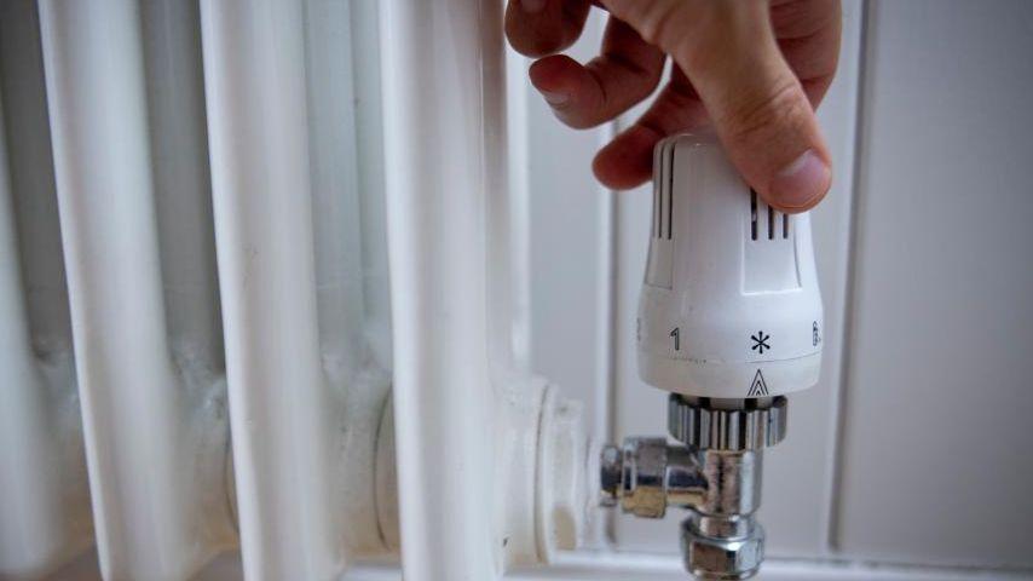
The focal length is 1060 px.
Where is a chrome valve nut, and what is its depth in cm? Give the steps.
Position in the image: (635, 477)
Edges: (632, 438), (640, 516)
Span in pixels = √((640 − 632)² + (516 − 438)²) = 78 px
Real span ≈ 2.5 cm
Distance = focal length × real span / span in pixels = 1060 × 2.5 / 78 = 34.0 cm
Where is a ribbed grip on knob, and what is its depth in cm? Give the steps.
Position in the image: (726, 425)
Edges: (668, 421), (784, 427)
Span in pixels = √((784 − 668)² + (427 − 421)²) = 116 px
Real span ≈ 3.4 cm
Distance = focal length × real span / span in pixels = 1060 × 3.4 / 116 = 31.1 cm
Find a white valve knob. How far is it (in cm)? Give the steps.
Position in the image: (725, 282)
Edges: (688, 134), (751, 396)
Span in pixels = √((751 − 688)² + (396 − 134)²) = 269 px
Real span ≈ 7.3 cm
Distance = focal length × real span / span in pixels = 1060 × 7.3 / 269 = 28.8 cm
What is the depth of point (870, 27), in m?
0.391
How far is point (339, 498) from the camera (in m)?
0.352
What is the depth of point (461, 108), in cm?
29.0
